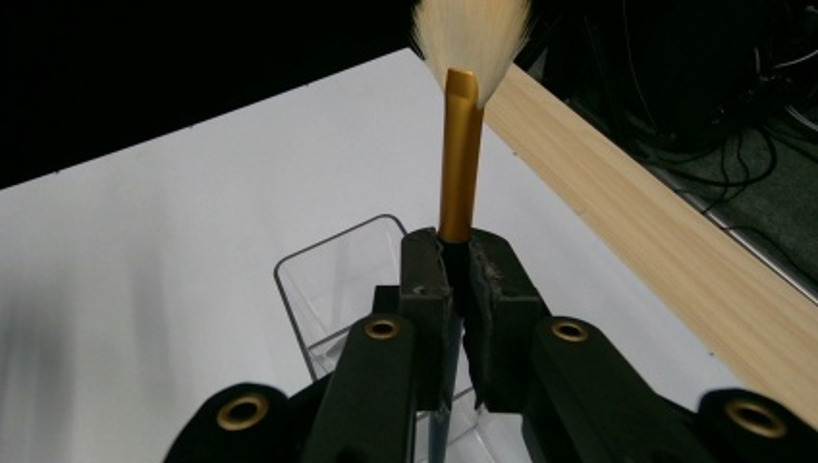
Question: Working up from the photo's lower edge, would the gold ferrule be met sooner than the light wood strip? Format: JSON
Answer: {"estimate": "no"}

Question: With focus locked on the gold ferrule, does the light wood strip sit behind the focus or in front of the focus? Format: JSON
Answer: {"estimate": "behind the focus"}

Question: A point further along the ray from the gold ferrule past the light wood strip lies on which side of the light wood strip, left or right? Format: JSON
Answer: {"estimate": "right"}

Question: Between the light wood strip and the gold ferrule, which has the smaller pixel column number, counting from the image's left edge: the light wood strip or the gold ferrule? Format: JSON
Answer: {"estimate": "the gold ferrule"}

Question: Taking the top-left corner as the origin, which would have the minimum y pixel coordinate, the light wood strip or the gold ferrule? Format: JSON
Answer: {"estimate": "the gold ferrule"}

